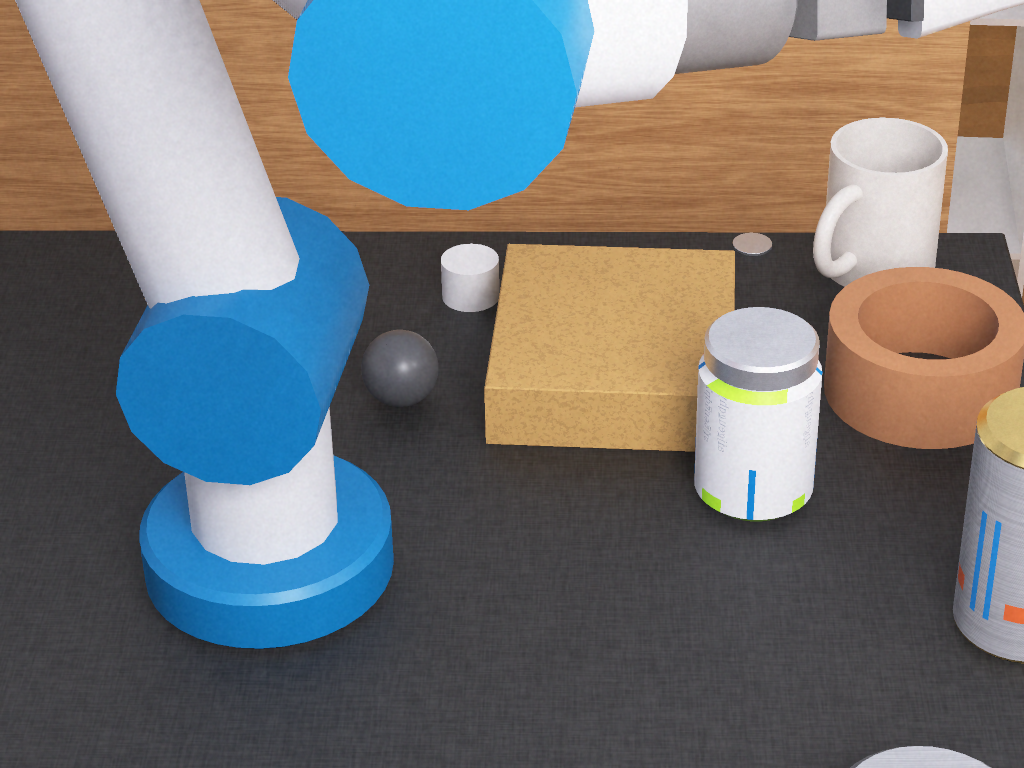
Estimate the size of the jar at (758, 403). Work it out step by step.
Physical size: about 11.0 cm
Endpoints: (754, 520), (762, 307)
Size in pixels = sqrt((762 - 754)^2 + (520 - 307)^2) = 213 px
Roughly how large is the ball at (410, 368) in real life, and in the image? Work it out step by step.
Physical size: about 4.2 cm
Endpoints: (361, 368), (438, 368)
Size in pixels = 438 - 361 = 77 px
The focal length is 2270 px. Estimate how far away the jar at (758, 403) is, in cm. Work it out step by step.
Distance from the camera = focal length * physical size / size in pixels = 2270 * 11.0 / 213 = 117.2 cm
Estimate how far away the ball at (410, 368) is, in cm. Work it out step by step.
Distance from the camera = focal length * physical size / size in pixels = 2270 * 4.2 / 77 = 123.8 cm
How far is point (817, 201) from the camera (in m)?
1.685
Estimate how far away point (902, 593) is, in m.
1.129
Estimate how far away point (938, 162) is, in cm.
131.0
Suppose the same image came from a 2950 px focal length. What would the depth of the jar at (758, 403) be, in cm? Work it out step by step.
Distance from the camera = focal length * physical size / size in pixels = 2950 * 11.0 / 213 = 152.3 cm
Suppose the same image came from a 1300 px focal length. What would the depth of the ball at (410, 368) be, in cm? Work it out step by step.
Distance from the camera = focal length * physical size / size in pixels = 1300 * 4.2 / 77 = 70.9 cm
